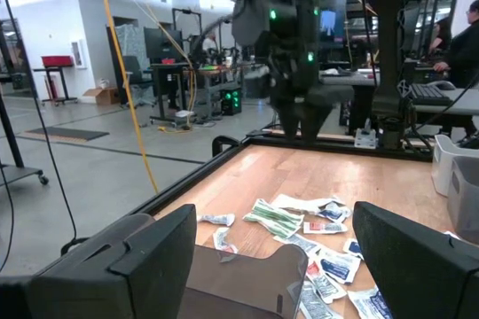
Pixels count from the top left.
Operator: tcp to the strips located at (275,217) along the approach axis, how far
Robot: ~29 centimeters
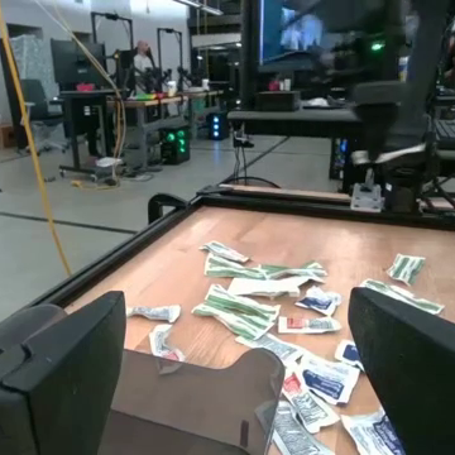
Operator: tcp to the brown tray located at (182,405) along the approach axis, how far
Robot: ~15 centimeters
